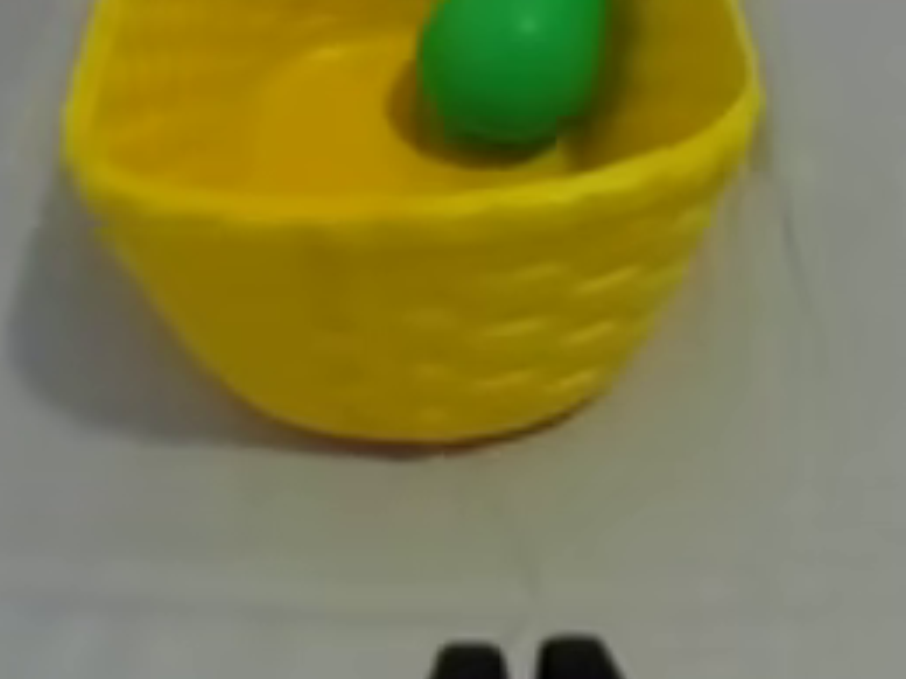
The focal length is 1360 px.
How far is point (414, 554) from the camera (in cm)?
40.4
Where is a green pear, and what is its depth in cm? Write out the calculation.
Pixel: (519, 36)
Edge pixels: (428, 16), (611, 45)
Span in the image = √((611 − 428)² + (45 − 16)²) = 185 px
Actual span ≈ 6.7 cm
Distance from the camera = focal length × actual span / span in the image = 1360 × 6.7 / 185 = 49.3 cm
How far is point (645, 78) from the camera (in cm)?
44.8
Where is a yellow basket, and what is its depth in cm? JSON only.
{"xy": [372, 306], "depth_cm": 35.2}
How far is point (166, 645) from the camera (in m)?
0.387
